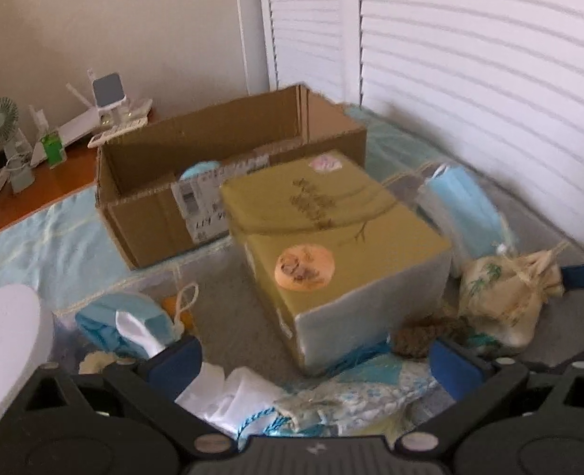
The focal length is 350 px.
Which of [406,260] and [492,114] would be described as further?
[492,114]

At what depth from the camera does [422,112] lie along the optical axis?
40.0cm

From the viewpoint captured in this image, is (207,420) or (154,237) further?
(154,237)

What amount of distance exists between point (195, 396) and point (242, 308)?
0.084m

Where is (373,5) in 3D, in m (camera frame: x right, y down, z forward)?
(0.103, -0.317, 0.393)

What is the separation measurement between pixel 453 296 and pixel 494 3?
276 mm

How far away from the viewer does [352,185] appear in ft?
0.720

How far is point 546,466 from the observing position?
0.040 m

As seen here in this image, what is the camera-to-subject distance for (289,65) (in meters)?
0.796

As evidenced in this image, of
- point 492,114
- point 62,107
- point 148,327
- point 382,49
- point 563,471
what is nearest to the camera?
point 563,471

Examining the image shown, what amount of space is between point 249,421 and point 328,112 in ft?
0.929

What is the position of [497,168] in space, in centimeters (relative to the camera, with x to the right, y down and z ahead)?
(21.5, -7.6, 32.2)

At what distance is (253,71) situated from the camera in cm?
91.1

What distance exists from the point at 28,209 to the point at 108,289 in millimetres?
430

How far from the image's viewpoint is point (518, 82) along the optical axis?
0.836ft

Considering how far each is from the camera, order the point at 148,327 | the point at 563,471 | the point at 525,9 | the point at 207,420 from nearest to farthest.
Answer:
1. the point at 563,471
2. the point at 207,420
3. the point at 148,327
4. the point at 525,9

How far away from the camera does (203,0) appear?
0.748 metres

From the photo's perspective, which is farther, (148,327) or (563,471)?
(148,327)

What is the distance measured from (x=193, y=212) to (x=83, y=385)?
190 mm

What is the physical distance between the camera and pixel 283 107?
0.376m

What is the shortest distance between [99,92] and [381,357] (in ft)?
2.365

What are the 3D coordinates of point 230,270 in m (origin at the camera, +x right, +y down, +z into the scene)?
(-0.046, 0.024, 0.258)

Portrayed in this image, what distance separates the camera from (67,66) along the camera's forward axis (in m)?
0.682
